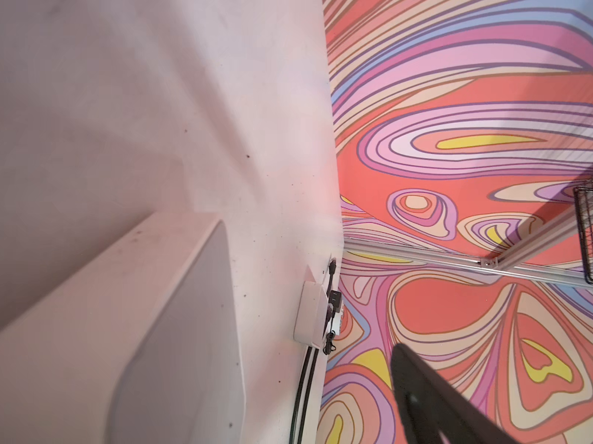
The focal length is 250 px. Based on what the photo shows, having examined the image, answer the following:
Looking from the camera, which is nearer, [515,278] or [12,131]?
[12,131]

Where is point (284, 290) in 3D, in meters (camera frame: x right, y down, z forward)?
(-0.013, 0.062, 0.243)

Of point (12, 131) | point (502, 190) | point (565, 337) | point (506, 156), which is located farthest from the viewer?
point (565, 337)

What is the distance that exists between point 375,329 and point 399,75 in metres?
0.660

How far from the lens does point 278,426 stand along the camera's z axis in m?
0.281

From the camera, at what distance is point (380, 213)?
0.706 m

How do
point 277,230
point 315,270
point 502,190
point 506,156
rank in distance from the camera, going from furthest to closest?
point 502,190 → point 506,156 → point 315,270 → point 277,230

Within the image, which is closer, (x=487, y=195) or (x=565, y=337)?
(x=487, y=195)

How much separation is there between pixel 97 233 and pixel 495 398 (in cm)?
91.8

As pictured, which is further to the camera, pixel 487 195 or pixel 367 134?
pixel 487 195

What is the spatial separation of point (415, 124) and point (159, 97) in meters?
0.444

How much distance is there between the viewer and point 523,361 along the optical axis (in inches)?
27.26

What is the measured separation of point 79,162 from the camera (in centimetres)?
6.0

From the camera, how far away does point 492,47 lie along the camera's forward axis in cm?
31.7

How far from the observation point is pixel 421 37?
1.043 feet

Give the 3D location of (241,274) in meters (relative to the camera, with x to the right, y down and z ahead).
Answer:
(-0.034, 0.030, 0.153)

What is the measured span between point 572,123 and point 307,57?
0.417 m

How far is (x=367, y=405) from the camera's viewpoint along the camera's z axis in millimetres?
711

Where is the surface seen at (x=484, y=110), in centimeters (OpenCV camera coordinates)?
(27.9, -15.7, 39.1)

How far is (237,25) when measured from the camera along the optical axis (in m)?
0.120

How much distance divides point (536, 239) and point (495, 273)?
215 mm

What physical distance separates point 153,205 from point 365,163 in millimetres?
504

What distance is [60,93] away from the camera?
0.054 meters
